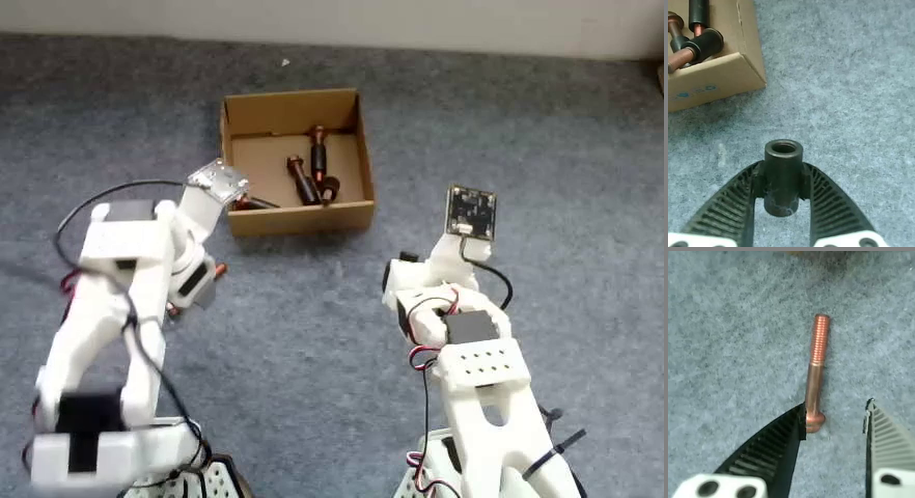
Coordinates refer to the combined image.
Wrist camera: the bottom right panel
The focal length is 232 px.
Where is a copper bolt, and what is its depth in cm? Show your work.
Position in the image: (815, 372)
Edge pixels: (814, 432), (820, 314)
Size in the image = √((820 - 814)² + (432 - 314)²) = 118 px
Physical size ≈ 7.5 cm
Distance from the camera = focal length × physical size / size in the image = 232 × 7.5 / 118 = 14.7 cm
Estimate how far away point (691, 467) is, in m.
0.190
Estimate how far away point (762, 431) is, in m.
0.106
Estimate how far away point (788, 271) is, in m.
0.133
